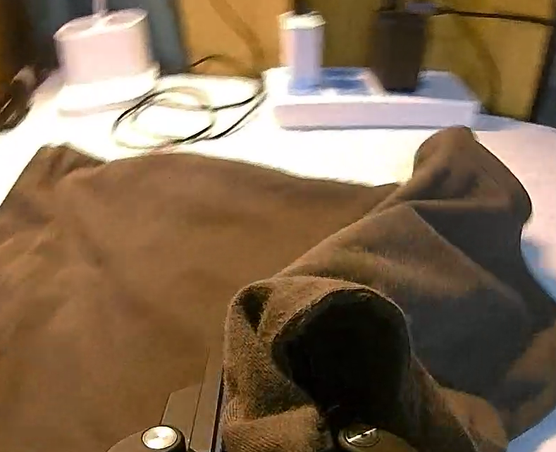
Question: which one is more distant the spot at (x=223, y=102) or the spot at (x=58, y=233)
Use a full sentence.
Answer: Between the spot at (x=58, y=233) and the spot at (x=223, y=102), the one that lies farther from the camera is the spot at (x=223, y=102).

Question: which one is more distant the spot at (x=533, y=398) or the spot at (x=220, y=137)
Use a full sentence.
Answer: Between the spot at (x=220, y=137) and the spot at (x=533, y=398), the one that lies farther from the camera is the spot at (x=220, y=137).

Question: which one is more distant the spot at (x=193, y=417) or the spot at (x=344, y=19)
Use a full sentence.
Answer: Between the spot at (x=344, y=19) and the spot at (x=193, y=417), the one that lies farther from the camera is the spot at (x=344, y=19).

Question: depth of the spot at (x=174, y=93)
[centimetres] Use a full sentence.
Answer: Relative to the camera, the spot at (x=174, y=93) sits at a depth of 40.3 centimetres.

